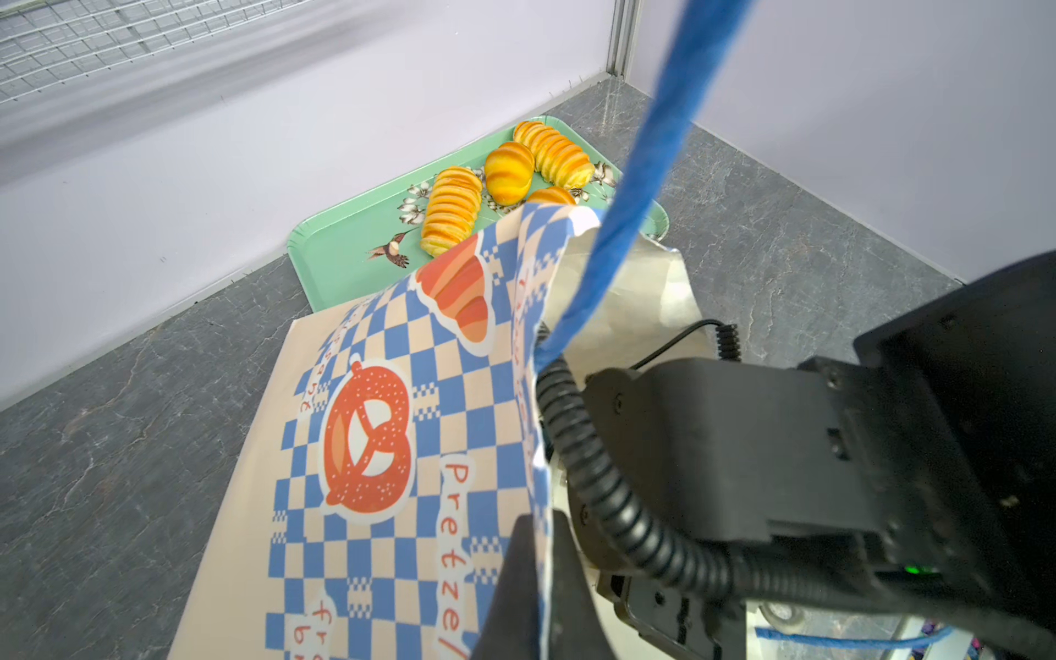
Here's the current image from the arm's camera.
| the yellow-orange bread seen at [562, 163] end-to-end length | 0.139 m. |
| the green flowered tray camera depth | 0.498 m. |
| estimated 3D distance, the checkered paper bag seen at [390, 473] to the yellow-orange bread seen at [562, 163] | 0.471 m. |
